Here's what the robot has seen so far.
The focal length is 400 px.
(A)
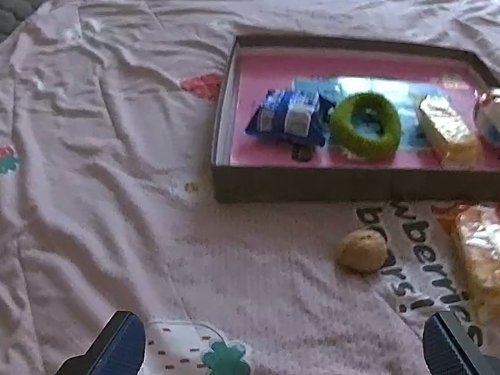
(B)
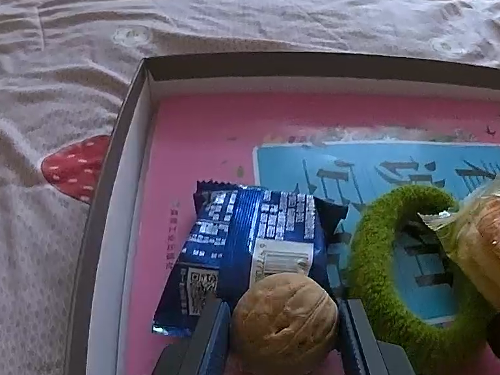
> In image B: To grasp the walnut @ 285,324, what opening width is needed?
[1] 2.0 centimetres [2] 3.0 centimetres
[2] 3.0 centimetres
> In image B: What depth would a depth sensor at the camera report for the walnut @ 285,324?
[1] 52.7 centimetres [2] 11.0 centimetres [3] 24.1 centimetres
[2] 11.0 centimetres
